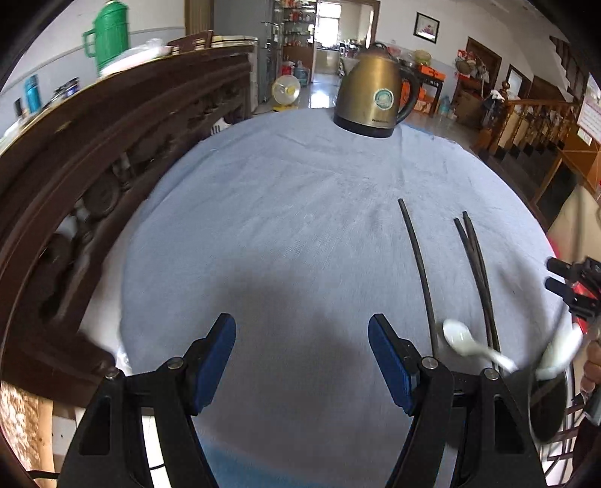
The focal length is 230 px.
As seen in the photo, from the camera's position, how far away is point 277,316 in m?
0.202

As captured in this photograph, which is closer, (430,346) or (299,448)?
(299,448)

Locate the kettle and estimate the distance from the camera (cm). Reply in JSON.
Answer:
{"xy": [375, 100], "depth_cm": 39.2}

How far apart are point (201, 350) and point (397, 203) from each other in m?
0.318

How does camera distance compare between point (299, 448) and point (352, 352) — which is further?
point (352, 352)

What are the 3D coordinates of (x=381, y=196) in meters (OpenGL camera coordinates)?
(0.120, 0.089, -0.317)

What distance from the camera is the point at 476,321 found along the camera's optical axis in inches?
7.96

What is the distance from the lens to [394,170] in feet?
1.217

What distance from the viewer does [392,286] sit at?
227 mm

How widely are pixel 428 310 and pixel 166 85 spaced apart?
0.505m

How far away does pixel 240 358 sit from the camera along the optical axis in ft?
0.577

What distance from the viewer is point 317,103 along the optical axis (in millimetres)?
2394

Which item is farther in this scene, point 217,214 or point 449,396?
point 217,214

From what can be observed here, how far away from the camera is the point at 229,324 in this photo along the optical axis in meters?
0.105

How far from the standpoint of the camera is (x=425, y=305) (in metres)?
0.214

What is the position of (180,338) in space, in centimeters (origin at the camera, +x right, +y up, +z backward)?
(-10.8, -7.3, -18.0)

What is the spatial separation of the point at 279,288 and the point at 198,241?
4.41 inches

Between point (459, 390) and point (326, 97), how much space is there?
11.314 feet
